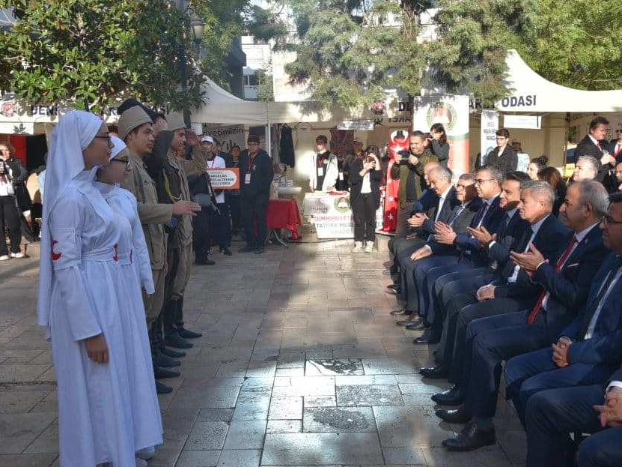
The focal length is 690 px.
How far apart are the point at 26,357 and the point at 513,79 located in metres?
10.7

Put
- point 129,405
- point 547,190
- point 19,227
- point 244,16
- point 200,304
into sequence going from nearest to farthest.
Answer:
point 129,405, point 547,190, point 200,304, point 19,227, point 244,16

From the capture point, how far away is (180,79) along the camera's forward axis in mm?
13653

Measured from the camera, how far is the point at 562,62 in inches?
904

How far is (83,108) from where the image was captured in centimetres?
1221

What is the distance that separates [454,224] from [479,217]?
594 mm

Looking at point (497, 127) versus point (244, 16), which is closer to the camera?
point (497, 127)

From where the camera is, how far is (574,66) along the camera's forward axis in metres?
24.2

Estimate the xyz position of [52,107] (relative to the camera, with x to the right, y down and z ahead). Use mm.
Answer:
(-4777, -2320, 12789)

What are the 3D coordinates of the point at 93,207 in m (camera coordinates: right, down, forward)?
(-1.05, -0.13, 3.35)

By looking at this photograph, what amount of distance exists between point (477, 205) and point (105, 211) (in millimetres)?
4113

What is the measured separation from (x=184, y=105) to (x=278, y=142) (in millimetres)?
3045

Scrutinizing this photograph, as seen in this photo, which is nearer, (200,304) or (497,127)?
(200,304)

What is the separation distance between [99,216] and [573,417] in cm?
238

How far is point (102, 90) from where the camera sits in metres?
13.1

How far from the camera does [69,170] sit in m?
3.30

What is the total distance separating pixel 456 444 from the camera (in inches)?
155

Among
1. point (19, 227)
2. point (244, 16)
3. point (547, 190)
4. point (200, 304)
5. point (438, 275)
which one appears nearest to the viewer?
point (547, 190)

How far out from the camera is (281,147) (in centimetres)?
1567

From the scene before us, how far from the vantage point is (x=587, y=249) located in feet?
12.5

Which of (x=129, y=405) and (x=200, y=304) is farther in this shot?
(x=200, y=304)

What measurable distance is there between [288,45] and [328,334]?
8.19 meters

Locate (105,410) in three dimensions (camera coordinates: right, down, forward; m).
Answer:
(-1.01, 0.86, 3.39)
